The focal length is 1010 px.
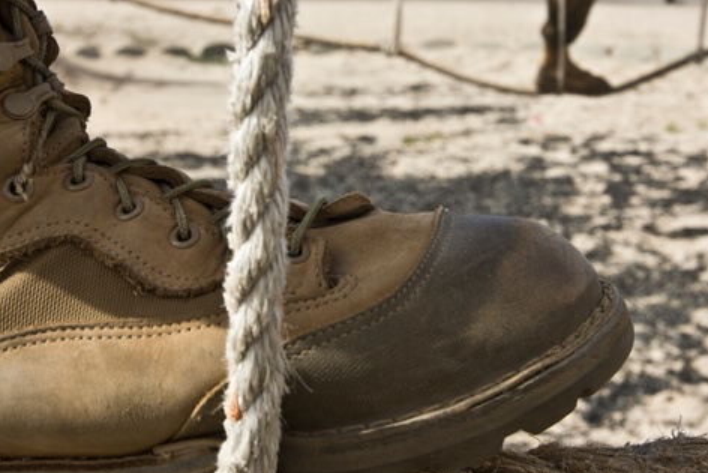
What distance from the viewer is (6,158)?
80 cm

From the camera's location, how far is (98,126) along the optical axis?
6.96 m

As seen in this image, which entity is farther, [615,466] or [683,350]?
[683,350]

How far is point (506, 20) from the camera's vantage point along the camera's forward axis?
42.5 ft

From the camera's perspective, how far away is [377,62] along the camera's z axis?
10.2 m

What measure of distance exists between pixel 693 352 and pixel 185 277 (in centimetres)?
268

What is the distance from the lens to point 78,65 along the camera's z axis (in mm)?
9085

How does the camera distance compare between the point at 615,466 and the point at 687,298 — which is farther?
the point at 687,298

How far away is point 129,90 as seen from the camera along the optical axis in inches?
337

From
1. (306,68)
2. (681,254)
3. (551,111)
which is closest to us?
(681,254)

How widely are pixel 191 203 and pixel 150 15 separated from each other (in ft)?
40.2

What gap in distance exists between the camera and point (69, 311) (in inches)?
31.4

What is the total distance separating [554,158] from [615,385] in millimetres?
3054

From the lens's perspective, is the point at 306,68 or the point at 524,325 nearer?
the point at 524,325

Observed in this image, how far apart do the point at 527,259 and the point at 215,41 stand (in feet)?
34.7

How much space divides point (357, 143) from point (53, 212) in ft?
18.4

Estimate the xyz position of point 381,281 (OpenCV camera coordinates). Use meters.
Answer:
(0.02, 0.03, 0.80)

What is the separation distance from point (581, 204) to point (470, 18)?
868 cm

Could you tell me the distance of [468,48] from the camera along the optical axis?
33.5 feet

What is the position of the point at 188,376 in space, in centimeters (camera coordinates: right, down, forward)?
(-12, 10, 77)

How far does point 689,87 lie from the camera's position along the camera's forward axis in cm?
804

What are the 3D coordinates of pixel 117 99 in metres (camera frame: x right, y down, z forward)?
(-1.86, -1.09, 8.10)

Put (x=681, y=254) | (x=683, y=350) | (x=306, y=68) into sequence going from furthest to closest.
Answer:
(x=306, y=68), (x=681, y=254), (x=683, y=350)
